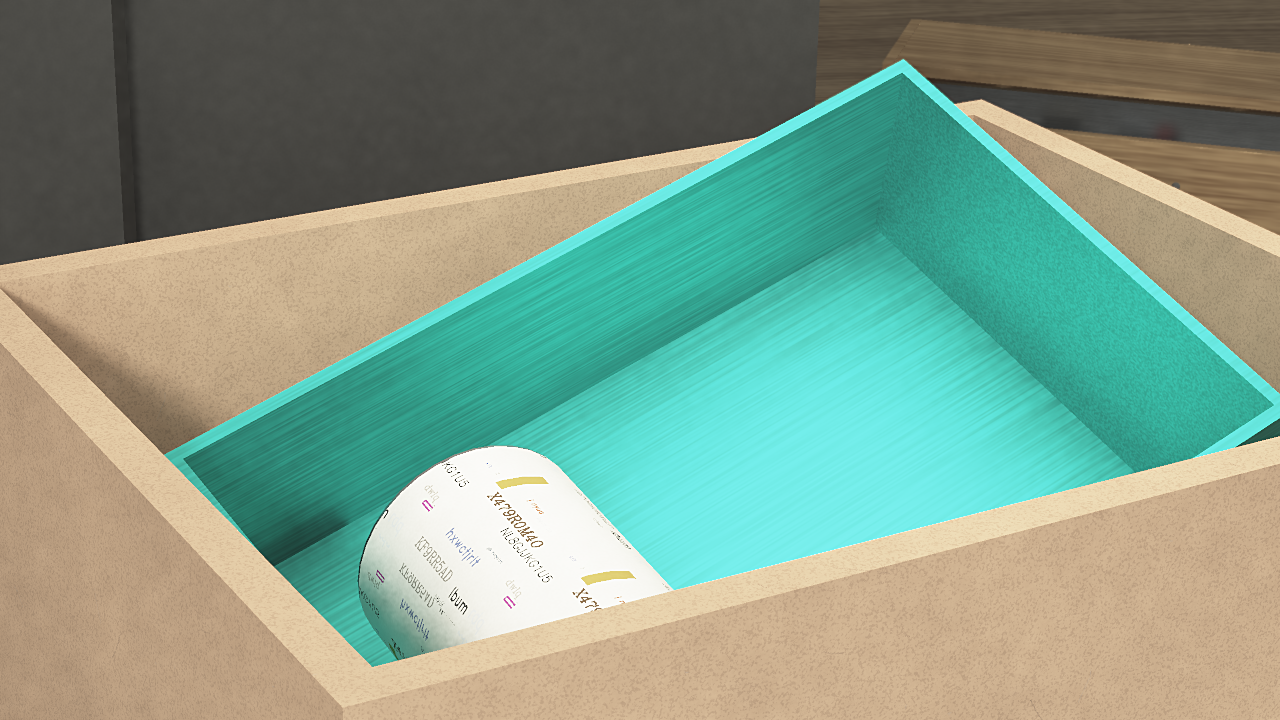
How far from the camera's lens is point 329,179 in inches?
42.95

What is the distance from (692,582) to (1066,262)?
0.520 ft

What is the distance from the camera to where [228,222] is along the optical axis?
1.098 metres

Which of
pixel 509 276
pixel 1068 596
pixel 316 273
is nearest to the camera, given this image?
pixel 1068 596

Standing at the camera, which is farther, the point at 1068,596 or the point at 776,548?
the point at 776,548

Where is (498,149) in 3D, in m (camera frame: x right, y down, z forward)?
(-0.055, -0.082, 1.086)

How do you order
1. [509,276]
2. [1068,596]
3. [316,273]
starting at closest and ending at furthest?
[1068,596]
[509,276]
[316,273]

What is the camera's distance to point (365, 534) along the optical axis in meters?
0.892

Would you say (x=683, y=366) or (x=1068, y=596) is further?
(x=683, y=366)

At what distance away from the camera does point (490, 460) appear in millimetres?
823

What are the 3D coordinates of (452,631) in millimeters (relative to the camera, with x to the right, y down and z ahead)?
(-52, 76, 784)

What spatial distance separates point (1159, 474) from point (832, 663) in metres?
0.114

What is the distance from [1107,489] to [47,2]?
482mm

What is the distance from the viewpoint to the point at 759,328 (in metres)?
0.955

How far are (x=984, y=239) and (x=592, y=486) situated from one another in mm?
156

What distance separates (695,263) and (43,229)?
288mm

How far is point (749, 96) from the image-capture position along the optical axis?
1076mm

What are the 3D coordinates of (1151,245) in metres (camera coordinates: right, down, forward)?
(0.176, -0.039, 0.961)

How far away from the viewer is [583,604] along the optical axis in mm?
765

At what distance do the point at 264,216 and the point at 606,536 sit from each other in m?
0.344

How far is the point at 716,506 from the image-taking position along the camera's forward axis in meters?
0.907

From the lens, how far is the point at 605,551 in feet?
2.591
